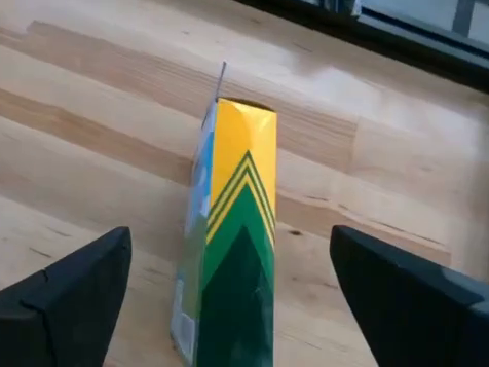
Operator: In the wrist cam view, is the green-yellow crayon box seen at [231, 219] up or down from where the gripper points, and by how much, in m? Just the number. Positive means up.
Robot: 0.004
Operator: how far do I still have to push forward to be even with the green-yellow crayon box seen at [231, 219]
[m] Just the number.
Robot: 0.007
